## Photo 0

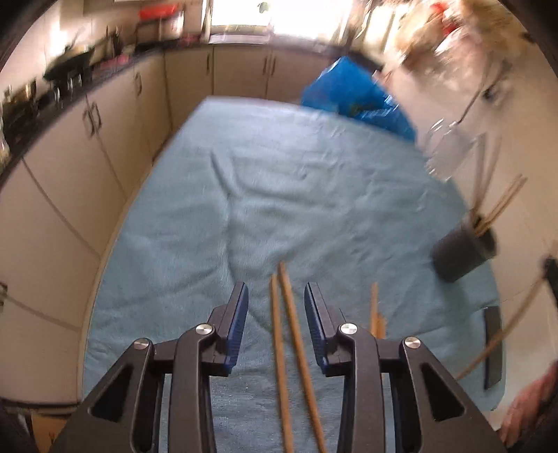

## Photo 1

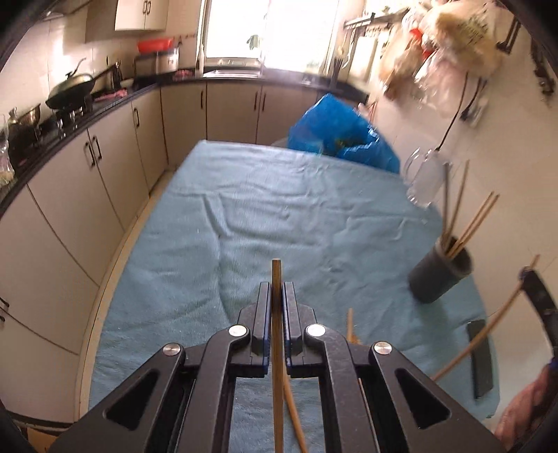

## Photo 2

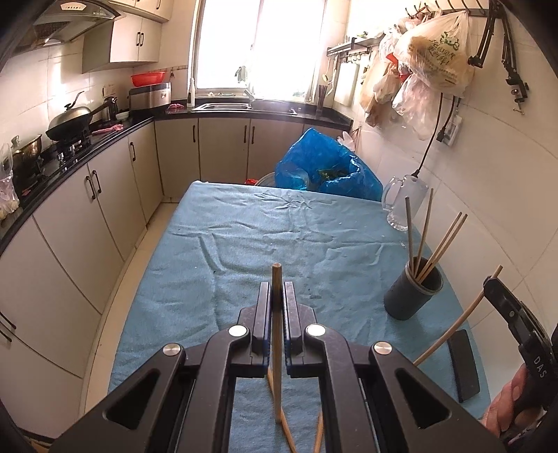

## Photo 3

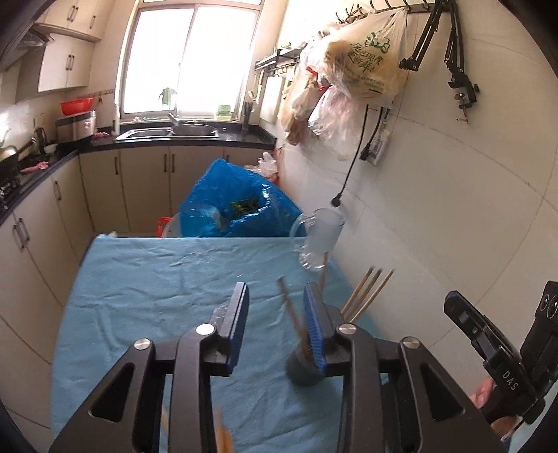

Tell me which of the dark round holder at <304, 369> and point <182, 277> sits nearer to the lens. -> The dark round holder at <304, 369>.
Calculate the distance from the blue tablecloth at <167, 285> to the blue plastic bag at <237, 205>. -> 50.4 cm.
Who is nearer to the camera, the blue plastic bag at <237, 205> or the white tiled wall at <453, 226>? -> The white tiled wall.
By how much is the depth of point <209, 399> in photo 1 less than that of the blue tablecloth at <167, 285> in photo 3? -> 37.3 cm.
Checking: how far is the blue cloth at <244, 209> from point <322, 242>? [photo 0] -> 10.9 cm.
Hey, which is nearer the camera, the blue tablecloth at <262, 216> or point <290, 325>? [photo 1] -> Point <290, 325>.
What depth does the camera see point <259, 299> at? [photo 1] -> 10.3 cm.
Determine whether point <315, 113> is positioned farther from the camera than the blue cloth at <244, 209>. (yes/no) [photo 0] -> Yes.
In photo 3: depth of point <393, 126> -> 49.1 cm.
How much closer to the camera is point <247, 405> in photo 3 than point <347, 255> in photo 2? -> 19.6 cm.
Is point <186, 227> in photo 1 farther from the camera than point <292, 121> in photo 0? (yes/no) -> No.
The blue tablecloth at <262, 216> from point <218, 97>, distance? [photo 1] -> 125.5 cm.
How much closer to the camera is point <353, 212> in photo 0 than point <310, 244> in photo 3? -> 23.7 cm.
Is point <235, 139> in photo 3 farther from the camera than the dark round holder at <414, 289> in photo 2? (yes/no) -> Yes.
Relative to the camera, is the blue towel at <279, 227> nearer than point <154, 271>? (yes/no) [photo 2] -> No.
